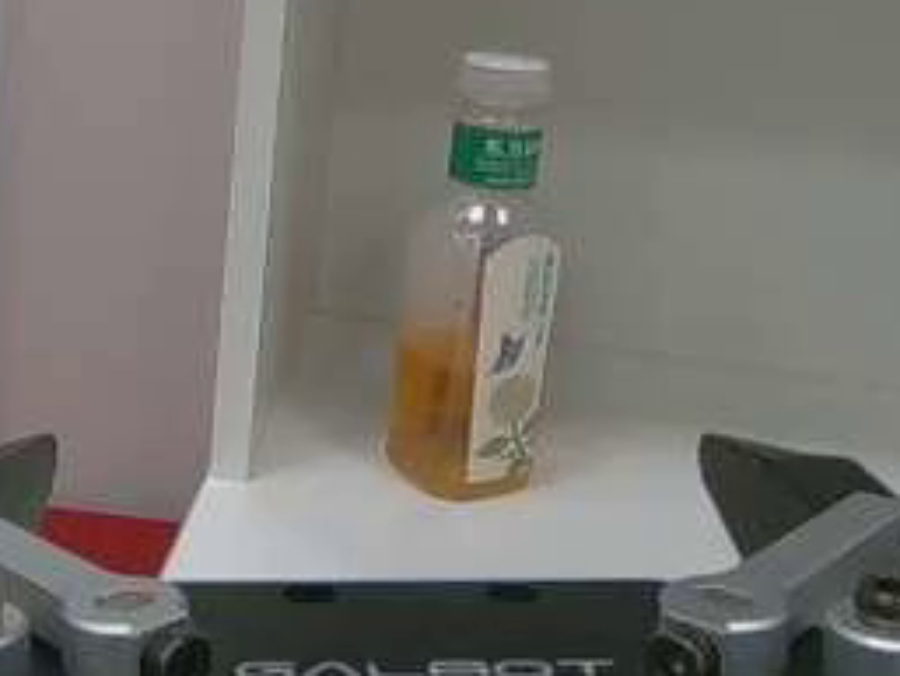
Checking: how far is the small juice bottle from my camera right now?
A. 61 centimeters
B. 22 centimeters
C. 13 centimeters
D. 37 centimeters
A
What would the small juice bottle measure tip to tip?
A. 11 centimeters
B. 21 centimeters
B
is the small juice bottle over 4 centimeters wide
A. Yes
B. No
A
